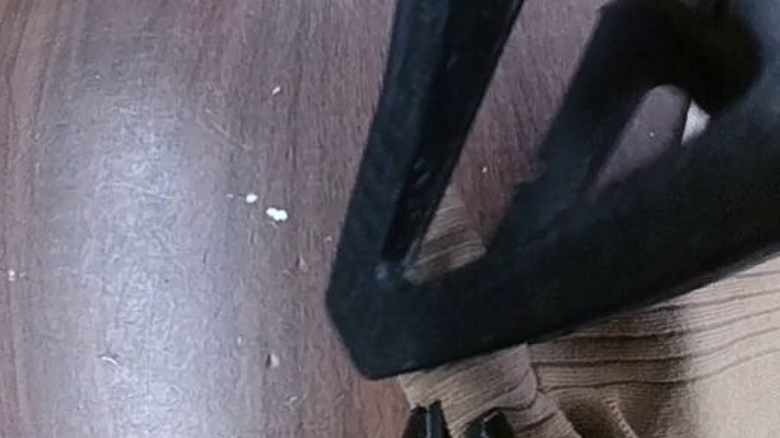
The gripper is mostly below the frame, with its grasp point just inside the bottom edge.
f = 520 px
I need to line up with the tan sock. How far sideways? right by 2.4 inches
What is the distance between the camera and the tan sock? 4.3 inches
